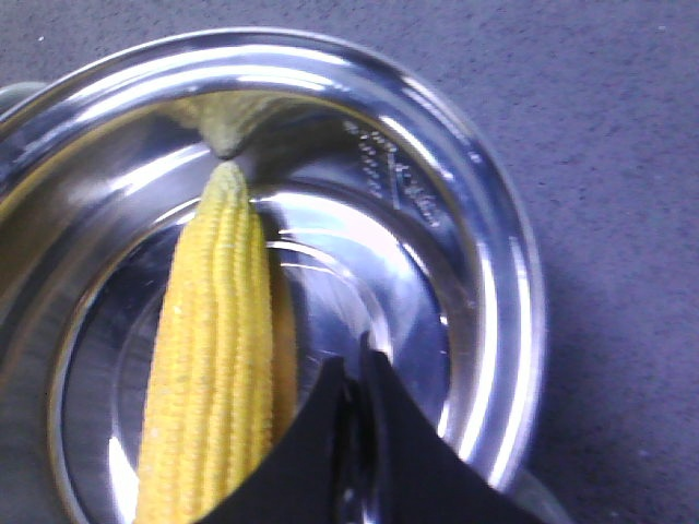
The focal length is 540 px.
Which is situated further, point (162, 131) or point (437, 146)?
point (162, 131)

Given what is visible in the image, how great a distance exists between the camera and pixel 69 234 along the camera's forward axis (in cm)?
24.4

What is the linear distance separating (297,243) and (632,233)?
0.189m

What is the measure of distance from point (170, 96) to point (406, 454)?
198 millimetres

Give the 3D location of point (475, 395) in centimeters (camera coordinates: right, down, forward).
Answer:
(3.7, 4.2, 15.5)

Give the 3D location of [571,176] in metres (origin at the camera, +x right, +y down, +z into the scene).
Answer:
(0.135, -0.044, 0.323)

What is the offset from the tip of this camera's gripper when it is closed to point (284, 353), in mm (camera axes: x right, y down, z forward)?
(-30, 14, 122)

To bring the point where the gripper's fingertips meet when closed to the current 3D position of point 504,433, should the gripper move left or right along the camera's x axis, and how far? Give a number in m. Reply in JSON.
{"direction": "right", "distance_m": 0.039}

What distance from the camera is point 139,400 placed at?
0.253 metres

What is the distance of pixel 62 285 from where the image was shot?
0.811 feet

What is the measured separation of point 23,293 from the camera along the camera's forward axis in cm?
23.5

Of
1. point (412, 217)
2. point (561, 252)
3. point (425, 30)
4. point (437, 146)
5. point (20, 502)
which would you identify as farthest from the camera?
point (425, 30)

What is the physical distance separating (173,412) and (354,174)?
0.122 meters

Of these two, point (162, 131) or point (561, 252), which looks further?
point (561, 252)

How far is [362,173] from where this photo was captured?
234 mm

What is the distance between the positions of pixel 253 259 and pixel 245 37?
91 mm

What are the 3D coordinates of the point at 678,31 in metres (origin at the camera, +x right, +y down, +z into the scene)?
(0.219, -0.144, 0.356)

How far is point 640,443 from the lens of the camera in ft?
0.849

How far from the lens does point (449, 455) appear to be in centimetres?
7.6

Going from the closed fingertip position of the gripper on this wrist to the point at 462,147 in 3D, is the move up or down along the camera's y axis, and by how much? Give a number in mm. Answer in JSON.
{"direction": "up", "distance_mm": 65}

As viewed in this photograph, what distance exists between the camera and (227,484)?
191mm

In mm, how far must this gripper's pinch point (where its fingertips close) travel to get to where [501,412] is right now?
51

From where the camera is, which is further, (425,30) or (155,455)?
(425,30)

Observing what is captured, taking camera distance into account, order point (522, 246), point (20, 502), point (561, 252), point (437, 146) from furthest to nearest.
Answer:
point (561, 252)
point (20, 502)
point (437, 146)
point (522, 246)

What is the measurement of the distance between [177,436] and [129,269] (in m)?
0.100

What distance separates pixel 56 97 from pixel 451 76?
0.805 feet

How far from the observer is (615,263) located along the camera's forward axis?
297mm
